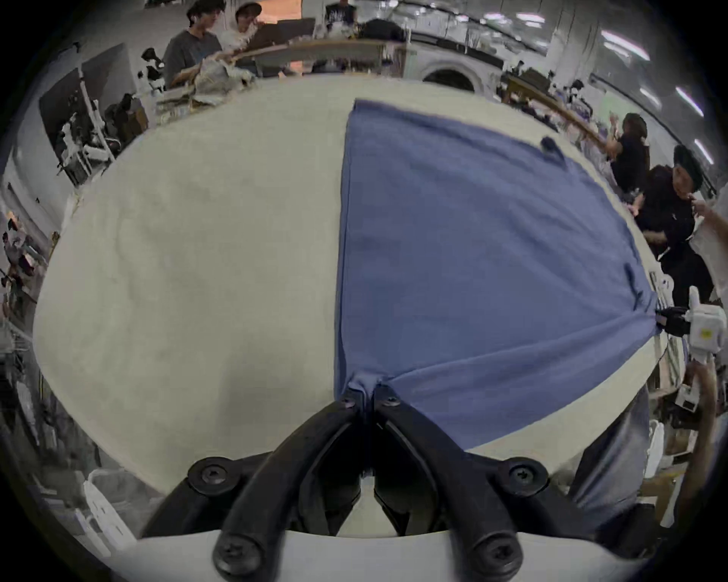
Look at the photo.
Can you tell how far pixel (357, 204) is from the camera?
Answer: around 18.0 centimeters
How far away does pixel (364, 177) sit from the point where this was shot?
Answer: around 19.1 centimeters
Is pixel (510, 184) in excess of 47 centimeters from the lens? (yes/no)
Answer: no
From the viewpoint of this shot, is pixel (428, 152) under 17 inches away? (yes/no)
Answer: yes
